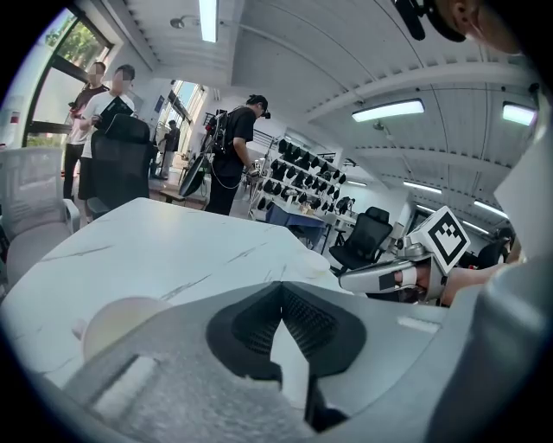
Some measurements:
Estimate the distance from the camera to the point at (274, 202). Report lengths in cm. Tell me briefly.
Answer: The depth of the point at (274, 202) is 223 cm.
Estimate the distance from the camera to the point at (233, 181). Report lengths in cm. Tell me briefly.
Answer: The depth of the point at (233, 181) is 109 cm.
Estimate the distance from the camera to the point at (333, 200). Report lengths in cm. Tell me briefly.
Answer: The depth of the point at (333, 200) is 328 cm.
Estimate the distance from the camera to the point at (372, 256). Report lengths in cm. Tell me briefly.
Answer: The depth of the point at (372, 256) is 147 cm.
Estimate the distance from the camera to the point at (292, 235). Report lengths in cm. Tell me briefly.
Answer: The depth of the point at (292, 235) is 61 cm.
